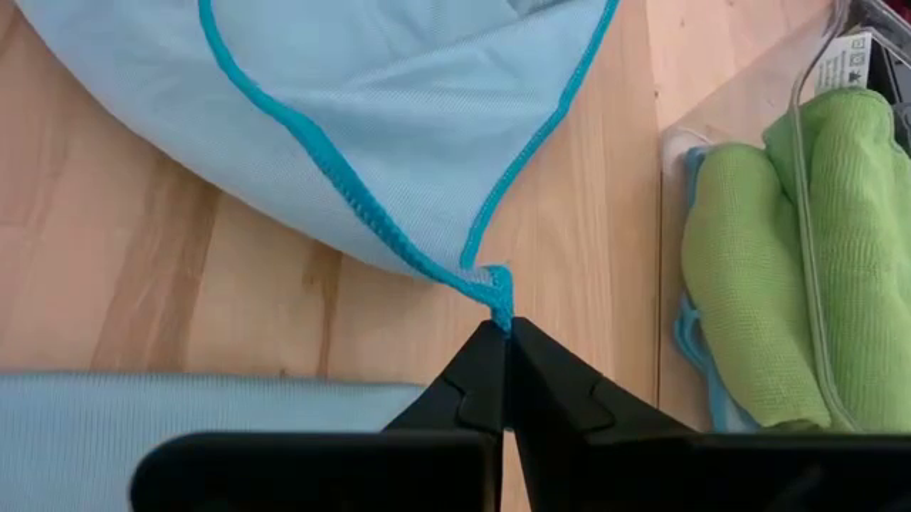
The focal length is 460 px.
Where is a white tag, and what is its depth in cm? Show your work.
Pixel: (843, 68)
Endpoints: (844, 37), (844, 87)
Apparent size = 87 - 37 = 50 px
Physical size ≈ 2.7 cm
Depth = focal length × physical size / apparent size = 460 × 2.7 / 50 = 24.8 cm
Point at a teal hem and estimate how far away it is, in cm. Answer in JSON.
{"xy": [486, 214], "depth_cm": 21.4}
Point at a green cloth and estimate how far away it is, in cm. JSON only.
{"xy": [742, 236], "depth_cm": 23.1}
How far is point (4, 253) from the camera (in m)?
0.14
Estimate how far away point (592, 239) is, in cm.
24.5
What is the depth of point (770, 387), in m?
0.21
